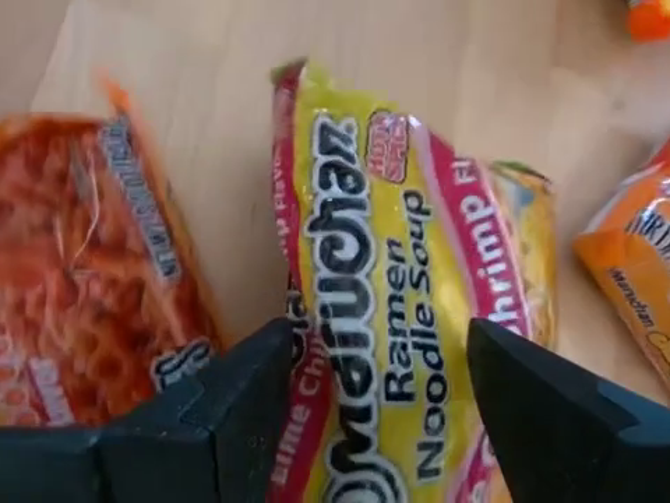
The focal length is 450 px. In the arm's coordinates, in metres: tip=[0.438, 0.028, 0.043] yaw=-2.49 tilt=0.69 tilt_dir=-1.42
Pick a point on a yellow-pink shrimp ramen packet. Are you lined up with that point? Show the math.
Yellow-pink shrimp ramen packet: at (395, 266)
Going straight down, the gripper lands at: (378, 335)
Gap right in the picture ≈ -0.001 m
Gap up in the picture ≈ 0.015 m
Picture right, in the arm's axes = (cos(yaw), sin(yaw)) = (cos(-2.49), sin(-2.49)) = (-0.795, -0.606)
Picture up, in the arm's axes = (-sin(yaw), cos(yaw)) = (0.606, -0.795)
Move = gap right × picture right + gap up × picture up = -0.001 × (-0.795, -0.606) + 0.015 × (0.606, -0.795) = (0.010, -0.011) m
Goal = tip + move = (0.438, 0.028) + (0.010, -0.011) = (0.448, 0.017) m
Length of the move = √(0.010² + (-0.011)²) = 0.015 m
Lined up (within 0.02 m)? 0.015 < 0.02, so yes
